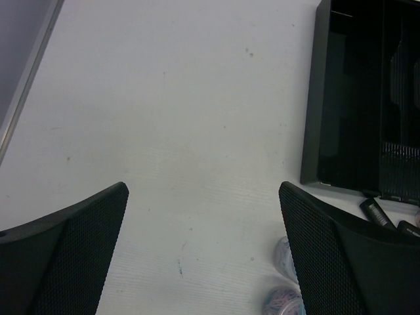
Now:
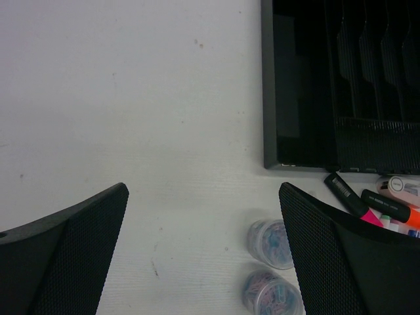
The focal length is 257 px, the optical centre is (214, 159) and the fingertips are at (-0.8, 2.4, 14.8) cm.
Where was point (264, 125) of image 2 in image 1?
[304, 140]
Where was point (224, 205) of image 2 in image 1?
[256, 214]
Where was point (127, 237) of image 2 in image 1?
[157, 232]
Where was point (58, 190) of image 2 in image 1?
[100, 177]
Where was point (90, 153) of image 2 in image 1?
[133, 146]
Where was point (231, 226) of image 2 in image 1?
[259, 237]
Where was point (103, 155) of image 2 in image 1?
[145, 149]
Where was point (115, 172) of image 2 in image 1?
[154, 167]
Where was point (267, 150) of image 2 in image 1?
[305, 166]
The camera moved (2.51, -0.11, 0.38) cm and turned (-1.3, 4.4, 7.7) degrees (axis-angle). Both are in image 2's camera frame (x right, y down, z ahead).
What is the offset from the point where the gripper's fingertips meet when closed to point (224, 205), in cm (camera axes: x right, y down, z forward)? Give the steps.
Same point in image 1: (256, 214)
Lens distortion: small
Without the rotation = (256, 214) rotated by (1.3, -4.4, -7.7) degrees = (242, 203)
Parallax in x = 242 - 224 = 18 px
Pixels from centre = 242 - 214 = 28 px
Depth = (focal length * move right - pixels from centre * move ahead) / parallax = (257 * 2.51 - 28 * 0.38) / 18 = (645.07 - 10.64) / 18 = 634.43 / 18 = 35.2 cm
Right of the camera = (x - centre x) * depth / focal length = (224 - 214) * 35.2 / 257 = 1.4 cm
Down from the camera = (y - centre y) * depth / focal length = (205 - 159) * 35.2 / 257 = 6.3 cm
Offset = (right, down, depth) - fingertips = (1.4, 6.3, 35.2) - (-0.8, 2.4, 14.8) = (2.2, 3.9, 20.4) cm
Between the fingers? no
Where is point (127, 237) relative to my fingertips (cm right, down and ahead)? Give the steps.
Same point in image 1: (157, 232)
Lens distortion: small
Without the rotation = (157, 232) rotated by (1.3, -4.4, -7.7) degrees = (147, 235)
Parallax in x = 147 - 127 = 20 px
Pixels from centre = 147 - 214 = -67 px
Depth = (focal length * move right - pixels from centre * move ahead) / parallax = (257 * 2.51 - (-67) * 0.38) / 20 = (645.07 - (-25.46)) / 20 = 670.53 / 20 = 33.5 cm
Right of the camera = (x - centre x) * depth / focal length = (127 - 214) * 33.5 / 257 = -11.3 cm
Down from the camera = (y - centre y) * depth / focal length = (237 - 159) * 33.5 / 257 = 10.2 cm
Offset = (right, down, depth) - fingertips = (-11.3, 10.2, 33.5) - (-0.8, 2.4, 14.8) = (-10.5, 7.8, 18.7) cm
Between the fingers? no
